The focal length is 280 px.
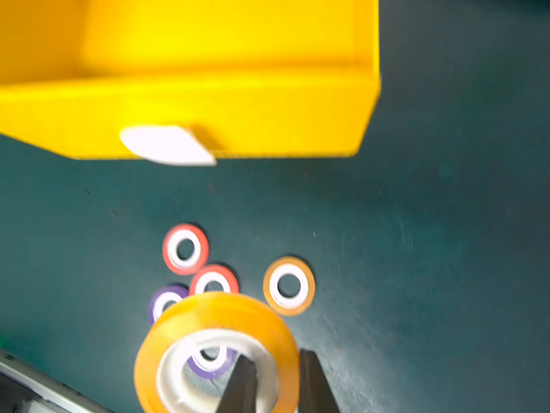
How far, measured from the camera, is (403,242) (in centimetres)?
29.0

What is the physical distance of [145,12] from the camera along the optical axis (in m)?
0.180

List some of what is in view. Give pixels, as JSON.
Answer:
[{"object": "orange transparent tape roll", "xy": [205, 329]}]

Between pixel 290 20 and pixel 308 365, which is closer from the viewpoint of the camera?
pixel 308 365

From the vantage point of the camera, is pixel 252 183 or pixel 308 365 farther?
pixel 252 183

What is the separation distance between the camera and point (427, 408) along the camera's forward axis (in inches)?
10.32

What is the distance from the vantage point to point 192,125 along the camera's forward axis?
0.450 ft

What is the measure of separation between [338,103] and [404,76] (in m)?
0.249

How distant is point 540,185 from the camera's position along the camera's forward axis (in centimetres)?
28.0

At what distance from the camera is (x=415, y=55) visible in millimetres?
320

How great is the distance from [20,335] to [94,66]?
0.346 m

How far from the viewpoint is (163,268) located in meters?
0.323

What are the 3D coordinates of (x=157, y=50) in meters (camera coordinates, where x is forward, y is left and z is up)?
(0.175, 0.074, 0.091)

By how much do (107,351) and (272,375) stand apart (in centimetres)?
32.2

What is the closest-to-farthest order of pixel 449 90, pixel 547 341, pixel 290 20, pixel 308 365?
pixel 308 365, pixel 290 20, pixel 547 341, pixel 449 90

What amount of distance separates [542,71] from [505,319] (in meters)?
0.236

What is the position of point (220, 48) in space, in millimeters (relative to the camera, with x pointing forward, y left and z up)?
(170, 33, 89)

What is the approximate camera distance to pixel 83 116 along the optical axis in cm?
13.2
